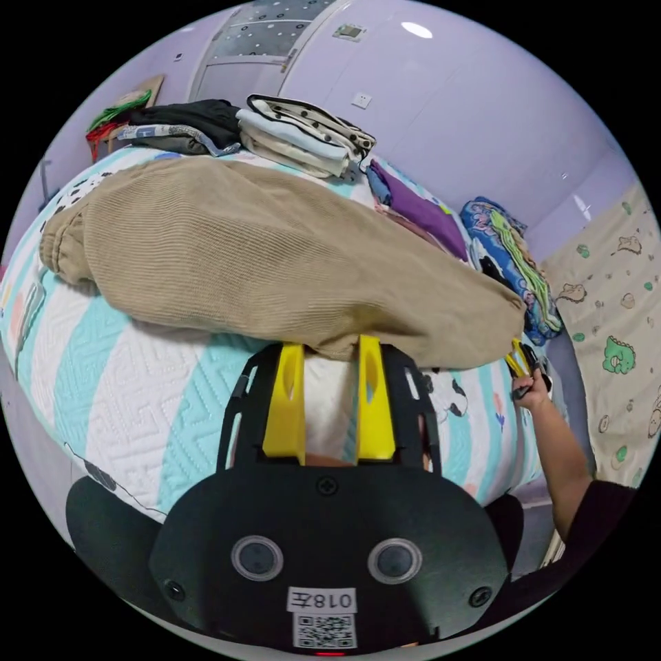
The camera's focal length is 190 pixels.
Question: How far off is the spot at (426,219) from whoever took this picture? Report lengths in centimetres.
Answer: The depth is 46.0 centimetres.

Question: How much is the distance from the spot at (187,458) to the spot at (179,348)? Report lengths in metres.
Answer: My estimate is 0.095 metres.

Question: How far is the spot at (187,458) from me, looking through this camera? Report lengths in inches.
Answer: Estimated at 4.3 inches.

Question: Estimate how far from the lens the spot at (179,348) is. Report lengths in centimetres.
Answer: Somewhere near 14.2 centimetres.

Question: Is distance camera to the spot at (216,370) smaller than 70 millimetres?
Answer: no

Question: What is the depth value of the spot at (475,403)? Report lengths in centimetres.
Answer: The spot at (475,403) sits about 30.0 centimetres away.

